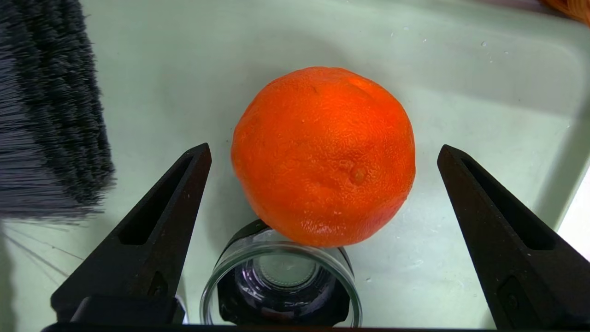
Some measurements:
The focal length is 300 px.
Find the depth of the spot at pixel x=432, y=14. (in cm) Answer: 14.5 centimeters
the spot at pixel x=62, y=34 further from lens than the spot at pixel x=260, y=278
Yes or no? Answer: no
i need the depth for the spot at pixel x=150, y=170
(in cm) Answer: 17.3 centimeters
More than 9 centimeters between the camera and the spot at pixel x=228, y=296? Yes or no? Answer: yes
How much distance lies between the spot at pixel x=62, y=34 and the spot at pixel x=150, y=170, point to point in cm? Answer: 7.7 centimeters
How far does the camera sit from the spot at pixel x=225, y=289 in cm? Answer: 15.6 centimeters
